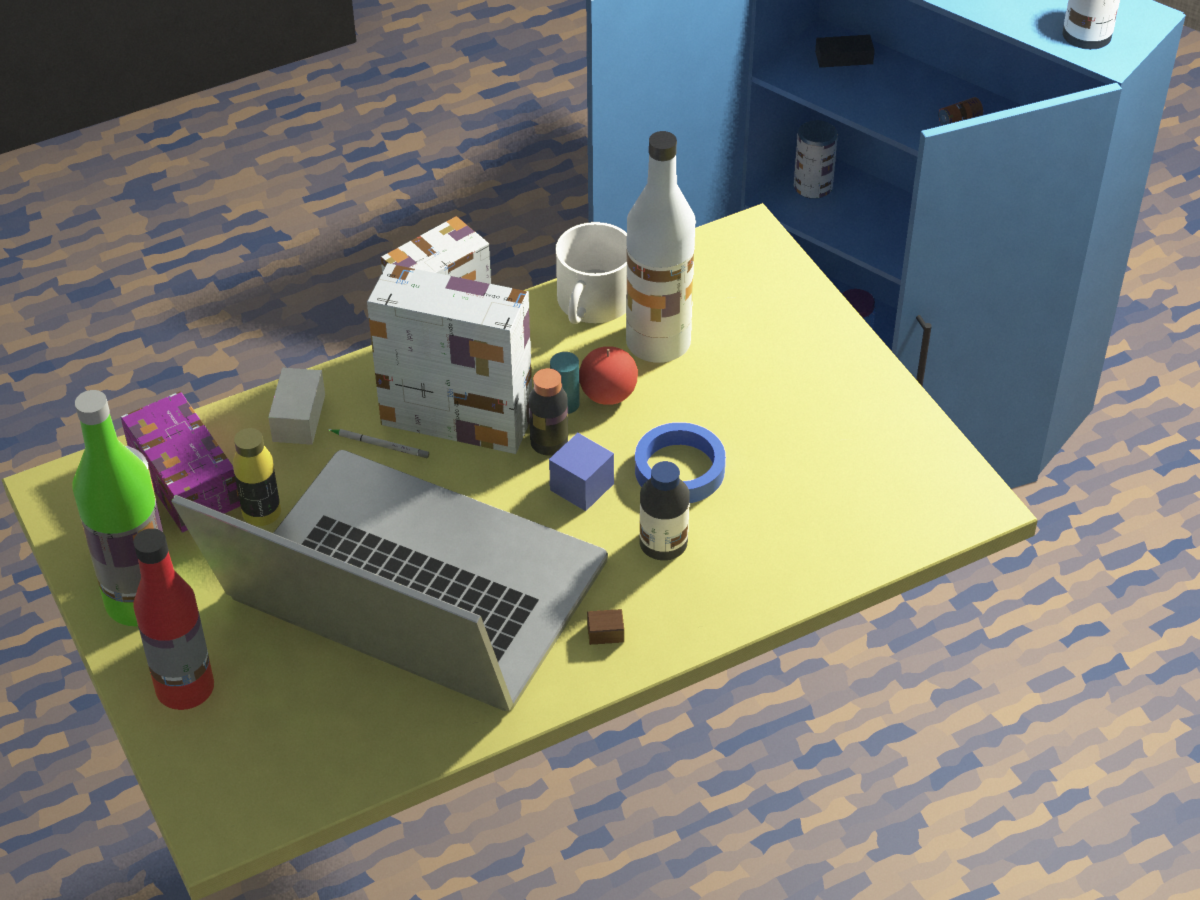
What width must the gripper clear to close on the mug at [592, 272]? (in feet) 0.3
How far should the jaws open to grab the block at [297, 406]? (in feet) 0.2
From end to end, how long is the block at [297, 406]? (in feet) 0.3
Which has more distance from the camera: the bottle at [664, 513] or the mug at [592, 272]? mug
